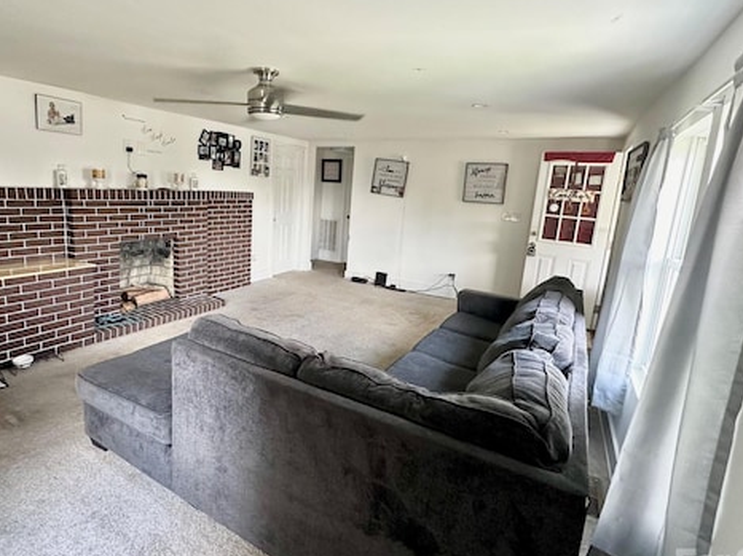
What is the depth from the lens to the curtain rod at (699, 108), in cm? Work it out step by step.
Edges: (672, 132), (733, 84)
Actual size across the view ~ 34.1 cm
Apparent size = sqrt((733 - 672)**2 + (132 - 84)**2) = 78 px
Focal length ~ 410 px
Distance from the camera = focal length * actual size / apparent size = 410 * 34.1 / 78 = 179.2 cm
